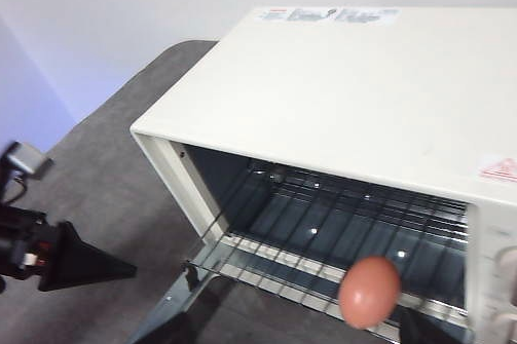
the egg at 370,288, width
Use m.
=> Approx. 0.049 metres.
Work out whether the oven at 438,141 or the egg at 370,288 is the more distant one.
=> The egg.
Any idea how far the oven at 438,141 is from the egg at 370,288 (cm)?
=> Approx. 13.1 centimetres.
